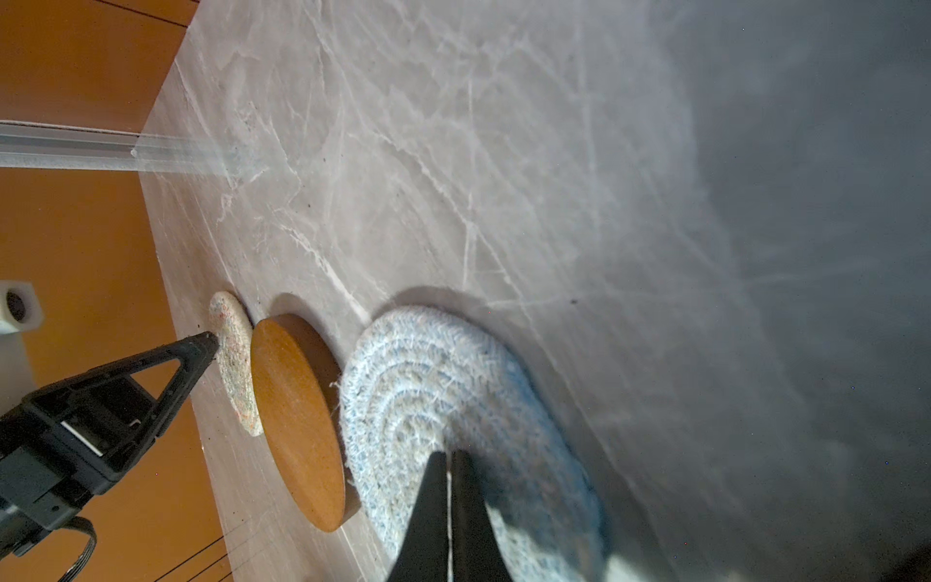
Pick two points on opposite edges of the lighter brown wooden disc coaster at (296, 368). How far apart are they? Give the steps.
Actual size ≈ 10.8 cm
Edge pixels: (287, 314), (318, 527)
Apparent size = sqrt((318 - 287)^2 + (527 - 314)^2) = 215 px
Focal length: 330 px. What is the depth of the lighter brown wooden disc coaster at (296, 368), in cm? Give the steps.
Depth = focal length * actual size / apparent size = 330 * 10.8 / 215 = 16.6 cm
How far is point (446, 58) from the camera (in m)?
0.083
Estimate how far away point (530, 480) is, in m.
0.080
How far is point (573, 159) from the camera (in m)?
0.067
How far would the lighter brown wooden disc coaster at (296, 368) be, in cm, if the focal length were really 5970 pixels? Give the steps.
Depth = focal length * actual size / apparent size = 5970 * 10.8 / 215 = 299.9 cm
